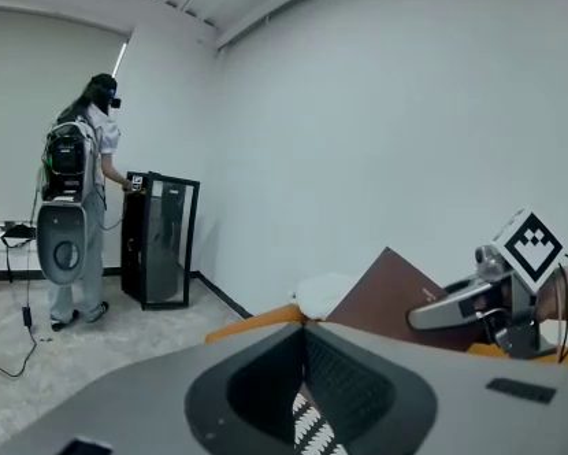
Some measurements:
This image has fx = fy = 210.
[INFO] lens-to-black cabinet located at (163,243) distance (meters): 1.47
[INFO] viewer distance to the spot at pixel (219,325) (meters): 1.48
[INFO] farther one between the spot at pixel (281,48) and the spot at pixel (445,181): spot at pixel (281,48)
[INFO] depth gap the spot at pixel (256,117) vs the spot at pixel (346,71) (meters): 0.56
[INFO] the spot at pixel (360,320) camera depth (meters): 0.22
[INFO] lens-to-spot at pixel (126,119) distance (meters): 1.62
